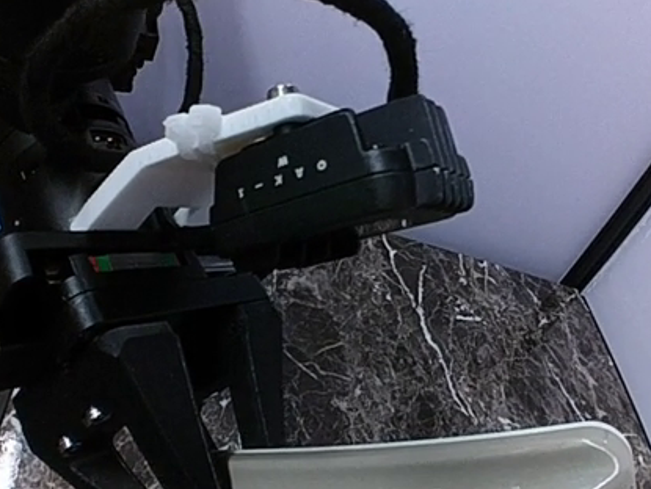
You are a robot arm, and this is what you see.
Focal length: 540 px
Checking the point at (245,282) against the point at (91,229), the farther from the camera turns out to be the point at (245,282).
The nearer to the camera, of the point at (65,113) and the point at (283,475), is the point at (283,475).
The point at (600,416) has a depth from the camera of 579 millimeters.
The distance from the camera to the point at (141,85) comes out to 623 millimeters.
The point at (424,336) has a depth from the camera of 580 millimeters.
